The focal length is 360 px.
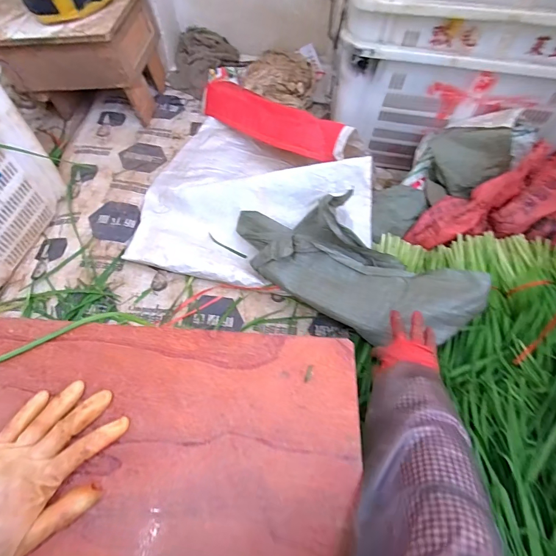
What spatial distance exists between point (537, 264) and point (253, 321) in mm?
628

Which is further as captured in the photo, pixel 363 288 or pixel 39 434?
pixel 363 288

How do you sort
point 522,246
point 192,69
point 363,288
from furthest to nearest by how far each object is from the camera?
point 192,69
point 522,246
point 363,288

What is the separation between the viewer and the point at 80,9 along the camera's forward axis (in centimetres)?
88.6

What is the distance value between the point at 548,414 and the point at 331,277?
432mm

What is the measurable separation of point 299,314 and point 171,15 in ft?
3.69

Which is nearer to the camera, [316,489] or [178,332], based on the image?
[316,489]

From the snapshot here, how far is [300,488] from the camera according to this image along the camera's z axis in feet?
1.21

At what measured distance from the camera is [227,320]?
2.717ft

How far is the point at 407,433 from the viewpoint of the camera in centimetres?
39.8

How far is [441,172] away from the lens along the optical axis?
893 millimetres

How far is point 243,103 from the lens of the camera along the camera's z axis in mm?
1041

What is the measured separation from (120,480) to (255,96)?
0.97m

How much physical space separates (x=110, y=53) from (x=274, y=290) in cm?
73.0

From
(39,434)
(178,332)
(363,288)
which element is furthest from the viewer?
(363,288)

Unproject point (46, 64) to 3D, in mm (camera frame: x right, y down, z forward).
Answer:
(-622, -574, 971)

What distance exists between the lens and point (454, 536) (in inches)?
11.03

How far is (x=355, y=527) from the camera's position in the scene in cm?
34.7

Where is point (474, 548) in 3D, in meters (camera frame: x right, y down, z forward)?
(0.147, 0.203, 0.270)

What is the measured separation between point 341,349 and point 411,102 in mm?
758

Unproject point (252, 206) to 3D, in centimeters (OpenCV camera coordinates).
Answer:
(-6.2, -17.5, 88.4)

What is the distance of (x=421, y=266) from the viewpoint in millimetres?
851

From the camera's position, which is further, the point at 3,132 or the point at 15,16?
the point at 15,16
